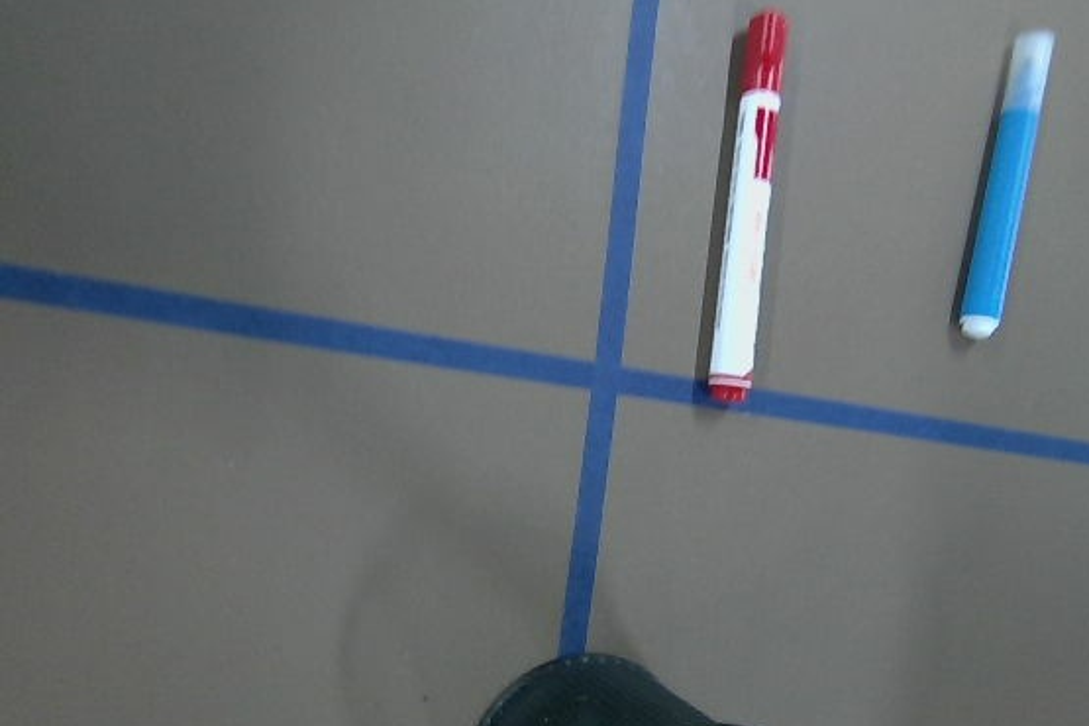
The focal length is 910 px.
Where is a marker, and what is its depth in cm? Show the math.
Location: (1031, 53)
Endpoints: (976, 337), (1037, 29)
Span in the image = √((1037 - 976)² + (337 - 29)²) = 314 px
Real span ≈ 14.0 cm
Depth = focal length · real span / span in the image = 910 · 14.0 / 314 = 40.6 cm
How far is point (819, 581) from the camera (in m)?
0.352
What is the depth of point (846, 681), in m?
0.356
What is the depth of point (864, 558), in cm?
36.0
